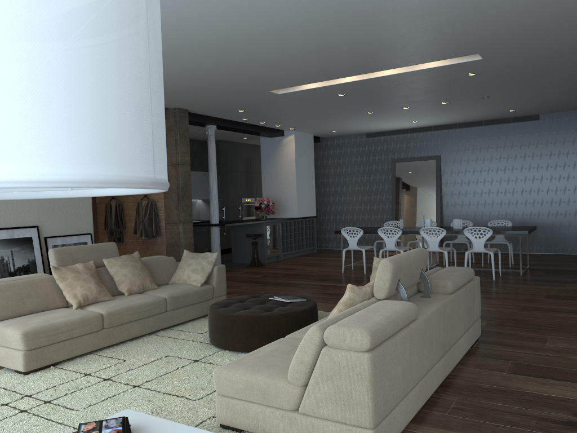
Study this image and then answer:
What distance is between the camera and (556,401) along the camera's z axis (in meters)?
3.17

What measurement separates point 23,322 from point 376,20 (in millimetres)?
4131

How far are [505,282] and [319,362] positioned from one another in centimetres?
586

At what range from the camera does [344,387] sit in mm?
2460

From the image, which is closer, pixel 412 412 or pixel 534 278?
pixel 412 412

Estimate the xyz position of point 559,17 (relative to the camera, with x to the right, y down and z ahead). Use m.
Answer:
(2.61, -1.91, 4.80)

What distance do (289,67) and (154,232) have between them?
13.7 feet

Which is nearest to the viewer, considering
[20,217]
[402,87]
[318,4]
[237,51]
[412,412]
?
[412,412]

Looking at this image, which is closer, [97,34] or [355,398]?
[97,34]

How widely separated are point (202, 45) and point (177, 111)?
134 inches

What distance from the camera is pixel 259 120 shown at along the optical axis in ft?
33.3

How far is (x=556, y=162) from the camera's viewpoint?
10570 millimetres

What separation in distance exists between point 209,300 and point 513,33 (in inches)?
174

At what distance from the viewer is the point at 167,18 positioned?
14.6ft

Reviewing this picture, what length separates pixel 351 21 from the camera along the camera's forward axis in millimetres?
4687

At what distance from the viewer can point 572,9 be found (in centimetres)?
459

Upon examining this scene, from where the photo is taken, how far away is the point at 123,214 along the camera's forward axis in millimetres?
9523

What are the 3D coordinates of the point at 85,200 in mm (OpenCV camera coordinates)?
(-2838, -224, 6981)

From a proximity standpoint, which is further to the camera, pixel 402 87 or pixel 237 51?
pixel 402 87

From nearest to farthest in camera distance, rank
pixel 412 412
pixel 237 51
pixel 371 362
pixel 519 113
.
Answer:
pixel 371 362
pixel 412 412
pixel 237 51
pixel 519 113

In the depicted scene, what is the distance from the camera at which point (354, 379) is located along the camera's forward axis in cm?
243

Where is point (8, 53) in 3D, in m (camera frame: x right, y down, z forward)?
(-0.33, -0.19, 0.59)

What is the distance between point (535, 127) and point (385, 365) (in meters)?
9.90
